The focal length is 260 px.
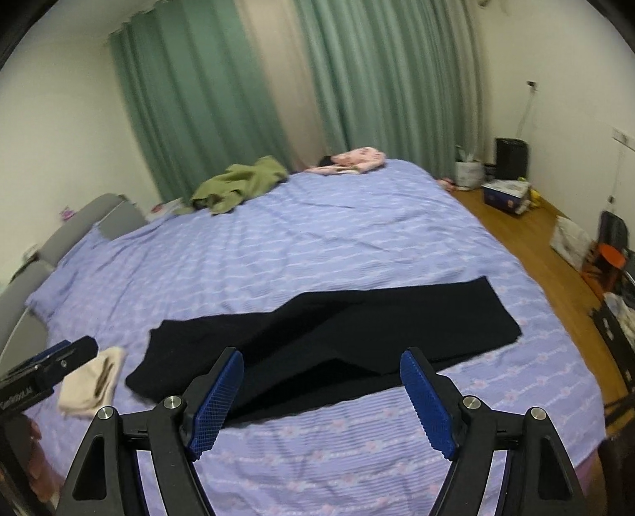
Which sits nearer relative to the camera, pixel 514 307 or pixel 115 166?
pixel 514 307

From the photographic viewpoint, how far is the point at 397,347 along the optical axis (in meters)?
0.454

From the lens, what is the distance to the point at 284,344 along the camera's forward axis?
508 mm

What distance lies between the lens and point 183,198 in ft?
7.487

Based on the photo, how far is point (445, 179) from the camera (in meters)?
2.172

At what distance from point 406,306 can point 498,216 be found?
1.726m

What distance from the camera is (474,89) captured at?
1672 millimetres

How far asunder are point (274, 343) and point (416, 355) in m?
0.441

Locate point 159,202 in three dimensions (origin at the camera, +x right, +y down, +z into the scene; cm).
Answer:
(-166.9, -62.1, 231.6)

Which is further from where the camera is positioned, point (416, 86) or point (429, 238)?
point (416, 86)

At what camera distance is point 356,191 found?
109.3 centimetres

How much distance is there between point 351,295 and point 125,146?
104.04 inches

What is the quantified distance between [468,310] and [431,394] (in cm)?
49.9

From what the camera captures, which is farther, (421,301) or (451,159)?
(451,159)

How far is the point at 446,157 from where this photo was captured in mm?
2095

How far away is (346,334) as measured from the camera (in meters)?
0.505

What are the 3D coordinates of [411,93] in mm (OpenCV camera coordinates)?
(790, -1445, 1788)
